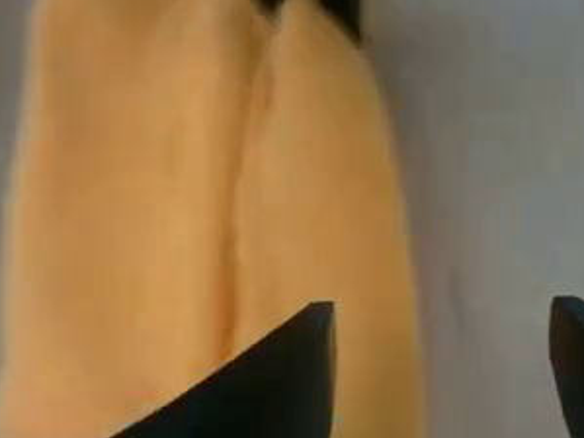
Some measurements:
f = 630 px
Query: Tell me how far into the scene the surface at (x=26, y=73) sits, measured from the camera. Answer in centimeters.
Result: Roughly 22 centimeters.
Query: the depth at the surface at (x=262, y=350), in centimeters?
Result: About 8 centimeters from the camera.
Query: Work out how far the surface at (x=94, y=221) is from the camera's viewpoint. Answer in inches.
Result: Depth: 7 inches.
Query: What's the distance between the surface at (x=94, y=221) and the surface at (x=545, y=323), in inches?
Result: Estimated: 5 inches.
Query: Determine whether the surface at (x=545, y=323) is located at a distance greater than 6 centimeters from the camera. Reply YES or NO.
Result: YES
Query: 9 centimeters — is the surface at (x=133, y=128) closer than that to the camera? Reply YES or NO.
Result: NO
